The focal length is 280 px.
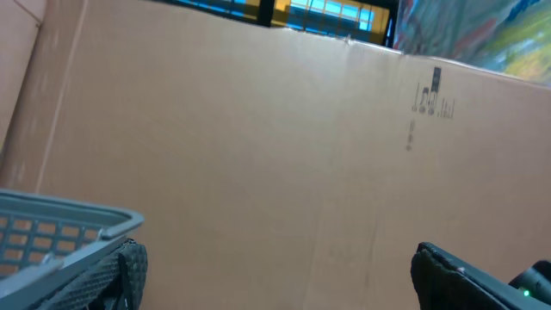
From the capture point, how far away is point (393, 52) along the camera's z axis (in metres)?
0.703

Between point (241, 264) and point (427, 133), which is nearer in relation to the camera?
point (241, 264)

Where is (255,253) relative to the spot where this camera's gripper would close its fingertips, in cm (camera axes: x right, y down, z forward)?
(-5.0, 19.3, 55.4)

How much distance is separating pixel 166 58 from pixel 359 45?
474 millimetres

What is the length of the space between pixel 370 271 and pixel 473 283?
0.668 m

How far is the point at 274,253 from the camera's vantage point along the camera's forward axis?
65.2 centimetres

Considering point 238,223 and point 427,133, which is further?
point 427,133

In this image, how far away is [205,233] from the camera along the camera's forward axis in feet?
2.116

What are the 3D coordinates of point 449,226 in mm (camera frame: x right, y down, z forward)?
(425, 172, 683)

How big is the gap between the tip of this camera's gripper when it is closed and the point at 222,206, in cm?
57.6

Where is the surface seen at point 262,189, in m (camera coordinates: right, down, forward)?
(-0.036, 0.077, 0.659)

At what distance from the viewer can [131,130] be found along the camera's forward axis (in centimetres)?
64.9

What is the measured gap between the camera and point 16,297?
58 millimetres

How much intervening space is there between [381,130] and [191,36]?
517 millimetres

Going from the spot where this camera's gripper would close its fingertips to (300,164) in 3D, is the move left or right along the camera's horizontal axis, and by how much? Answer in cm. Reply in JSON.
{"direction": "right", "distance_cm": 5.5}

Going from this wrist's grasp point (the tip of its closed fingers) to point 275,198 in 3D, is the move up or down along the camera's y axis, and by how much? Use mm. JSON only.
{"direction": "down", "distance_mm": 66}

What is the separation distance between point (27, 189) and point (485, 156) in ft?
3.606

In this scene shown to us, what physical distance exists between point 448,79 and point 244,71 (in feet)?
1.697

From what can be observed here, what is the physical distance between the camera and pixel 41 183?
62.9cm

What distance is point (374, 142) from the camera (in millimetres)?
684

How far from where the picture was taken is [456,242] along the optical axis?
2.237 feet

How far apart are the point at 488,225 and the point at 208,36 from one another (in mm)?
833

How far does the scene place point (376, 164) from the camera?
26.79 inches

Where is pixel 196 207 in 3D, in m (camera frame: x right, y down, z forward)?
(-0.187, 0.120, 0.648)
